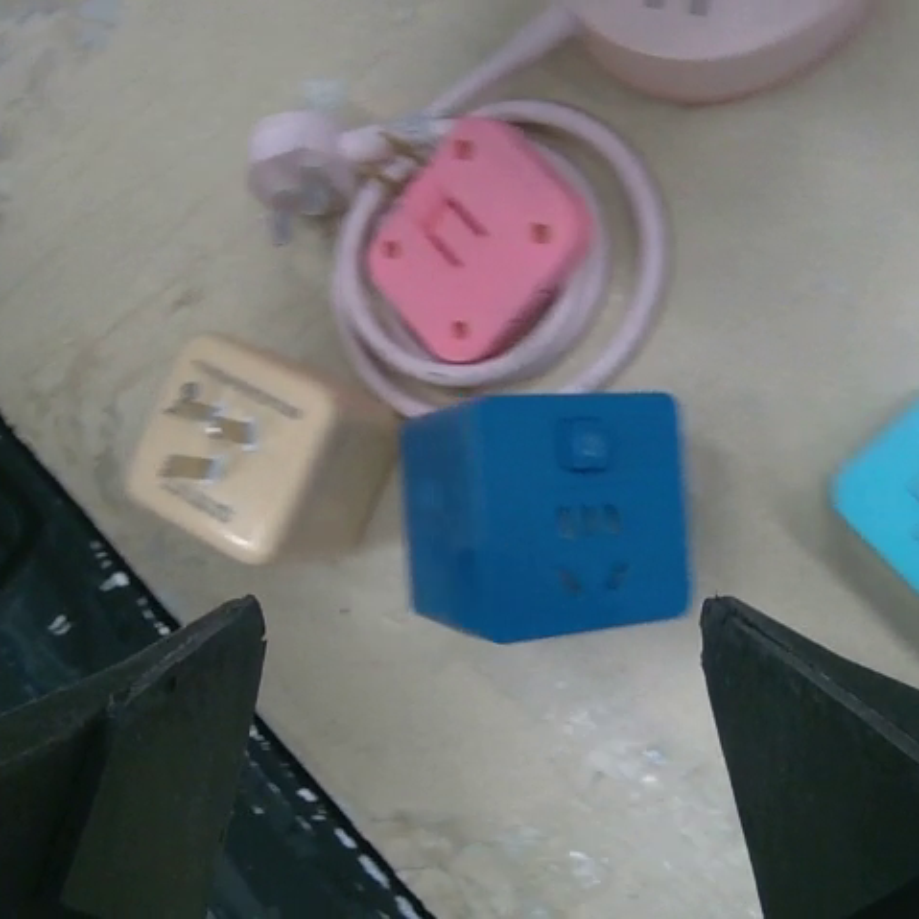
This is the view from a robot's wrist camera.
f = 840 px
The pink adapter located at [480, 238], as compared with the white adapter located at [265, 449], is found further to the right in the image.
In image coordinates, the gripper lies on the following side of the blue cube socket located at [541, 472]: left.
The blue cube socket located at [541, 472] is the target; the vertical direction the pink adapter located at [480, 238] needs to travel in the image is down.
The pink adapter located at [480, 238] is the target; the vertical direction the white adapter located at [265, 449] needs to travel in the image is up.
